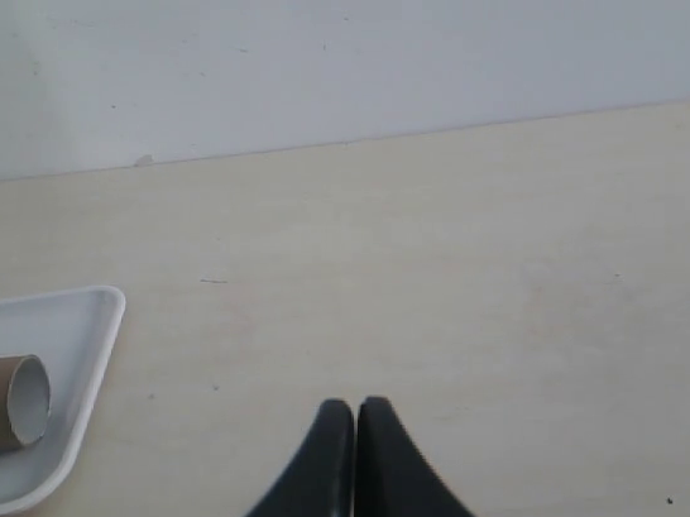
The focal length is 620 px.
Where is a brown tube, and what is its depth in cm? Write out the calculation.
Position in the image: (3, 392)
Opposite edges: (3, 358), (3, 449)
Span in the image = 449 - 358 = 91 px
Actual span ≈ 4.9 cm
Distance from the camera = focal length * actual span / span in the image = 620 * 4.9 / 91 = 33.4 cm
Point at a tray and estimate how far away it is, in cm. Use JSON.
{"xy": [67, 328], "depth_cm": 44.5}
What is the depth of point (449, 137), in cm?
65.0
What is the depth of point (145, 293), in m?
0.474
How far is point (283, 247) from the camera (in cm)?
50.8
